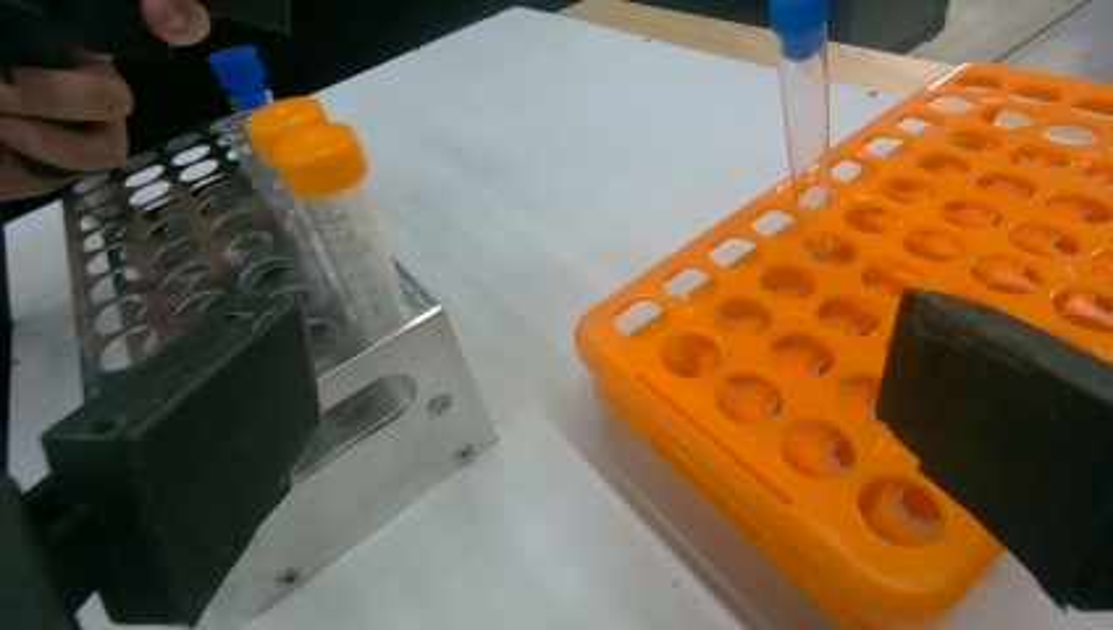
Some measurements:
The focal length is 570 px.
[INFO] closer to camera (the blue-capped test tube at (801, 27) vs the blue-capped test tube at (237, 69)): the blue-capped test tube at (801, 27)
